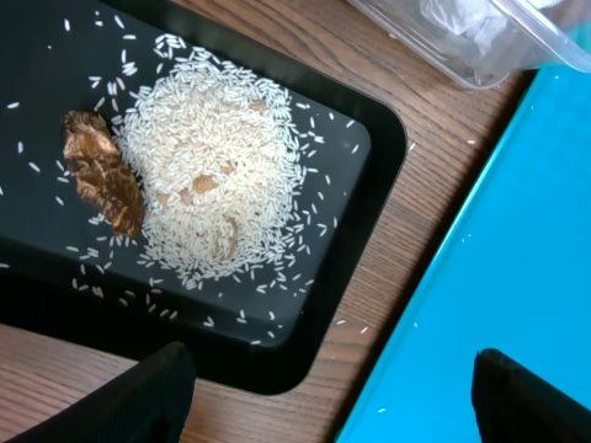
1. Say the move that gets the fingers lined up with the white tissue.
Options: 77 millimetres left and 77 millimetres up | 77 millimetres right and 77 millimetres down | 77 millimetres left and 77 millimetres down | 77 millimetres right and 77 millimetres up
77 millimetres right and 77 millimetres up
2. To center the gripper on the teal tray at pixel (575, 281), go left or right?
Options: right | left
right
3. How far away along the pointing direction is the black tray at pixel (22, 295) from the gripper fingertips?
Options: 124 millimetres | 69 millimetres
124 millimetres
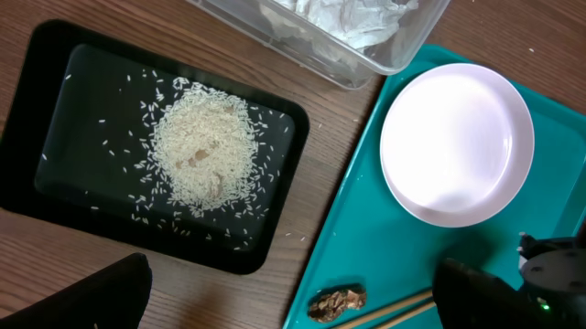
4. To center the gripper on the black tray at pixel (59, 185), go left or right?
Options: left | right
left
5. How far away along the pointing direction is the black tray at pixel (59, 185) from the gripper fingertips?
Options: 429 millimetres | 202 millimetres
202 millimetres
